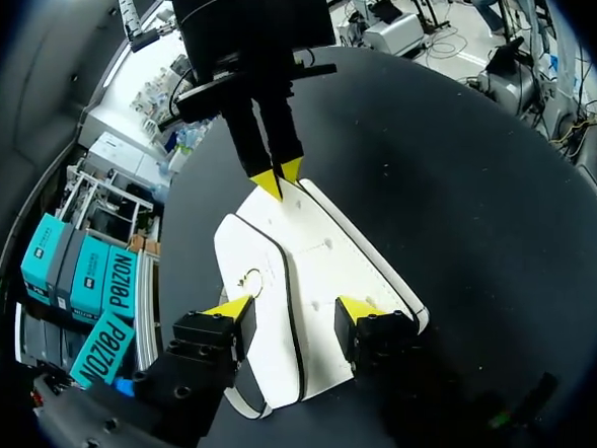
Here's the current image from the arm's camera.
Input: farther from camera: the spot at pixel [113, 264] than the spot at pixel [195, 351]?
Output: yes
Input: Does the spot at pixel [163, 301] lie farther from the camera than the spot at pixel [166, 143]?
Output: no
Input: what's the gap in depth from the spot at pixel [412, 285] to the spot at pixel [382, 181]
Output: 1.8 inches
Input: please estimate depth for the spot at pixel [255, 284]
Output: 6.6 inches
